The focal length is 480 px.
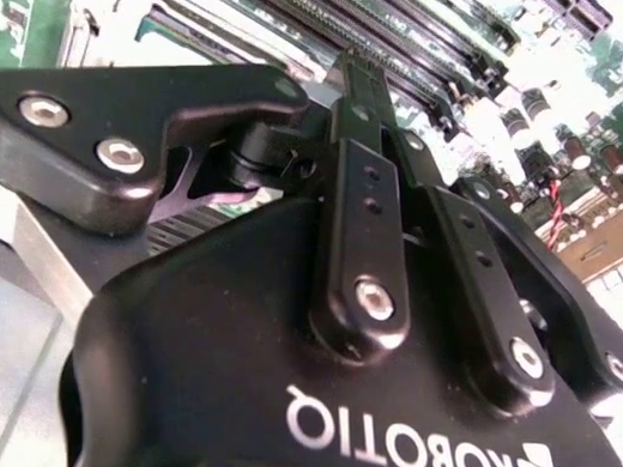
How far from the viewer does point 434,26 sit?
152mm

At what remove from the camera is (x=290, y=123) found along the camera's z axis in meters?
0.106

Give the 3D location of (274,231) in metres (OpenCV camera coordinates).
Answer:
(-0.006, 0.000, 0.075)

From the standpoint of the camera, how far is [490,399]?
0.217 feet

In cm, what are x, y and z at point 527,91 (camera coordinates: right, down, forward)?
(7.6, -5.0, 17.1)

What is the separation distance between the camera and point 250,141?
102mm

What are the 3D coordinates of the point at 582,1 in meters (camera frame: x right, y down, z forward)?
(0.080, -0.068, 0.143)

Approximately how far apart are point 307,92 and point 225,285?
0.246 ft

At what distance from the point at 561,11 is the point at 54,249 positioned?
15.2 centimetres

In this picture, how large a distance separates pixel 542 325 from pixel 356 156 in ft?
0.169

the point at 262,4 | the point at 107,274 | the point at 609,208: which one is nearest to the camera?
the point at 107,274

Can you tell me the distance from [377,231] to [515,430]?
3.5 cm

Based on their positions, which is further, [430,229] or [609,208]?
[609,208]

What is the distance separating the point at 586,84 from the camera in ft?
0.554

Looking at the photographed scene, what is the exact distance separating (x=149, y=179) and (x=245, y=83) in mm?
41

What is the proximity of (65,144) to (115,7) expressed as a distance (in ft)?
0.327

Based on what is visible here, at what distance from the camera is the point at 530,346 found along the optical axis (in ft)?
0.234

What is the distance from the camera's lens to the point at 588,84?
0.554ft

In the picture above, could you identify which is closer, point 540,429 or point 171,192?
point 540,429

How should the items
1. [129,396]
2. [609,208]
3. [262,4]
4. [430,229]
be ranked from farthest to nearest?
[609,208] > [262,4] > [430,229] > [129,396]

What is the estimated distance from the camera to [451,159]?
0.192m

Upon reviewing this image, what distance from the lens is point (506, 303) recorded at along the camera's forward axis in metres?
0.077

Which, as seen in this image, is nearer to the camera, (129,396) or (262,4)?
(129,396)
